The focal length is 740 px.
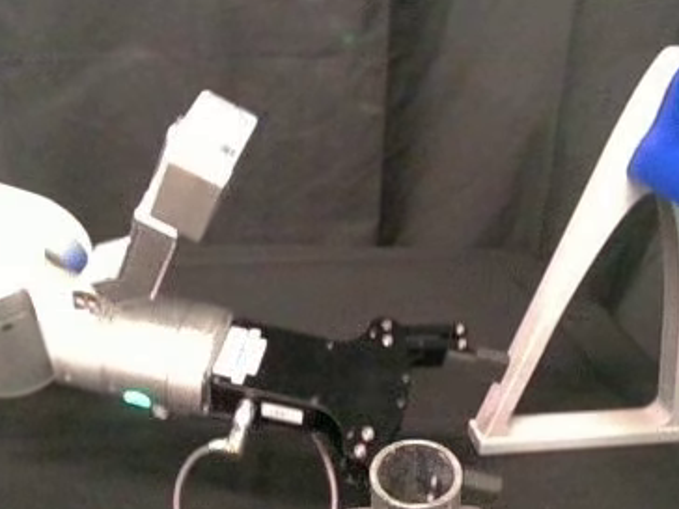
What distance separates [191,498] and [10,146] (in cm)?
47.5

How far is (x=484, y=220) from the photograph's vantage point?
83.6 cm

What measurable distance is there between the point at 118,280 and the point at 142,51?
0.456 m

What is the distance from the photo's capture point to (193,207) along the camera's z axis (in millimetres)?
277

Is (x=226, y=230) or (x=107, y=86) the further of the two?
(x=226, y=230)

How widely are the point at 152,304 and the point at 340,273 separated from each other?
40.8cm

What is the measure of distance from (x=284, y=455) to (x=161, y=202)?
25.8 centimetres

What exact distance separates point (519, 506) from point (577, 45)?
0.486m

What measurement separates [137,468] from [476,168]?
1.628 ft

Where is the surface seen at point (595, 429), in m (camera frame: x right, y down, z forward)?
(0.187, 0.128, 0.525)

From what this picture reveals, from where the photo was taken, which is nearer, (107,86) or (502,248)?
(107,86)

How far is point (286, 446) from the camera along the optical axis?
0.493 m

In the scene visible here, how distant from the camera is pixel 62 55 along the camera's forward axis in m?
0.723

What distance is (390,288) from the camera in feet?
2.427

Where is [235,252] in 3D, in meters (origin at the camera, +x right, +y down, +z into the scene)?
(-0.110, -0.001, 0.790)

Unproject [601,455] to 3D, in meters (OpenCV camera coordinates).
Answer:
(0.188, 0.145, 0.516)

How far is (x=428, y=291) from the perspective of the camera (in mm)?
737

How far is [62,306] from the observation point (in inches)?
14.04

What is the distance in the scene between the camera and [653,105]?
41.8 cm

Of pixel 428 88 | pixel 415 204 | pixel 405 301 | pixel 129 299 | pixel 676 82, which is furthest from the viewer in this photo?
pixel 415 204

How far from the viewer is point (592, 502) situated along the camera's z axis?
47.2 cm

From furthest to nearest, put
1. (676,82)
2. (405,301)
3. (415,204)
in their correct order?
(415,204) > (405,301) > (676,82)

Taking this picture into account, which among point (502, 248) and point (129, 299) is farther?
point (502, 248)
